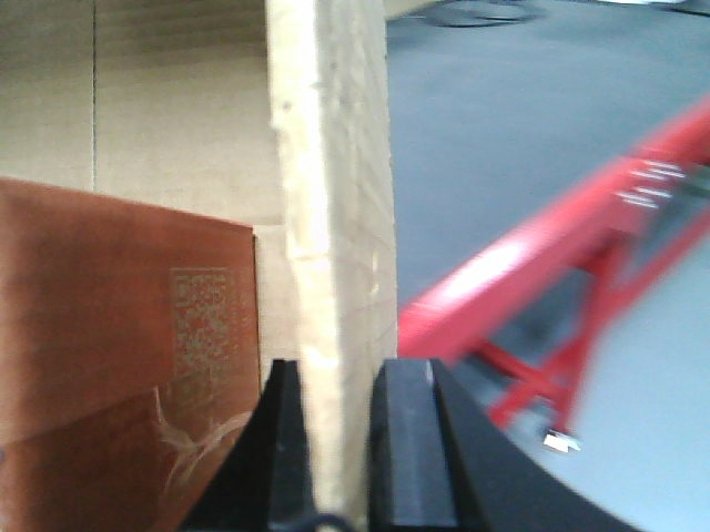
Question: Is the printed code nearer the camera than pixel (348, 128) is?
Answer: No.

